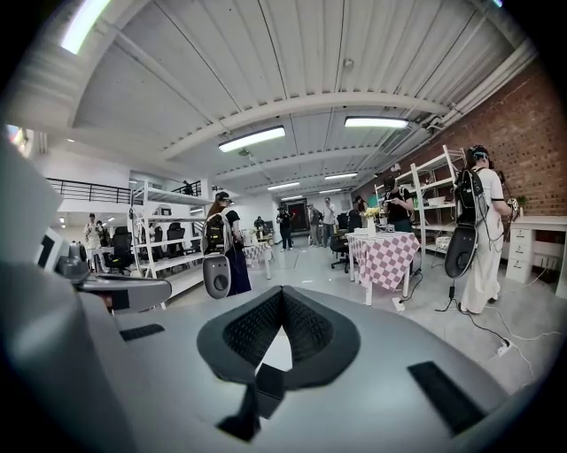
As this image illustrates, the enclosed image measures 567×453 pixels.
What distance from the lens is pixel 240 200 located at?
5.36 metres

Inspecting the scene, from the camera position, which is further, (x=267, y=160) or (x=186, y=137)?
(x=267, y=160)

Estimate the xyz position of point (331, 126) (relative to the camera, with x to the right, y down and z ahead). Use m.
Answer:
(1.035, -2.058, 2.405)

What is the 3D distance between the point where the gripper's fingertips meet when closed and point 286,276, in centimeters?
274.0

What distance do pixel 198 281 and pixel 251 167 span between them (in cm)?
336.6

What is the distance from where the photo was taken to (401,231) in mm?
1419

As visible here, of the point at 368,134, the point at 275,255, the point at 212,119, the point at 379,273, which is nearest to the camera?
the point at 379,273

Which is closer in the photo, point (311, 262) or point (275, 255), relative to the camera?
point (311, 262)

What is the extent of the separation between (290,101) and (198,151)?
228.5cm

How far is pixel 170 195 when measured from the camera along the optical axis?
6.591 feet

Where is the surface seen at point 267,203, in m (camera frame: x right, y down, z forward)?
(-0.628, -0.759, 5.171)

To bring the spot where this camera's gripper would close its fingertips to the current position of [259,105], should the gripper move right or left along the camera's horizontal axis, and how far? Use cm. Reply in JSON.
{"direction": "left", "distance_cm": 36.9}

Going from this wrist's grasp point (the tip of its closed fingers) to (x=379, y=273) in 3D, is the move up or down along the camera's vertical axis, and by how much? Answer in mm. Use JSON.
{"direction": "down", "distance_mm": 494}

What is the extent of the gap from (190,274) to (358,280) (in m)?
3.29

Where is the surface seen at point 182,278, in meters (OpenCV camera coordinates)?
(-2.104, 1.147, 2.287)

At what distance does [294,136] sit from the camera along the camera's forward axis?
2.71 metres

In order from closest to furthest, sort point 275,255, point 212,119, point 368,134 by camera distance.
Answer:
point 212,119, point 368,134, point 275,255

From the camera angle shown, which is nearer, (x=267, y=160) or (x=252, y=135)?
(x=252, y=135)

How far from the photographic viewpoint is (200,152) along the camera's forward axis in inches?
104.01

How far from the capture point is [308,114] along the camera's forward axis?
200.4 cm

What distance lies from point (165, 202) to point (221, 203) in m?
2.05

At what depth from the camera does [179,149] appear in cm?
199.8

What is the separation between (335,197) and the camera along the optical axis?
5.16 m

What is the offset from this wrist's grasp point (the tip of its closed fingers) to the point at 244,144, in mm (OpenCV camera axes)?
(-669, -1449, 2022)

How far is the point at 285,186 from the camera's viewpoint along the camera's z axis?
4971mm

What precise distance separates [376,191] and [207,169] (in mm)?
5541

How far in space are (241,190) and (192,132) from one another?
3.23 m
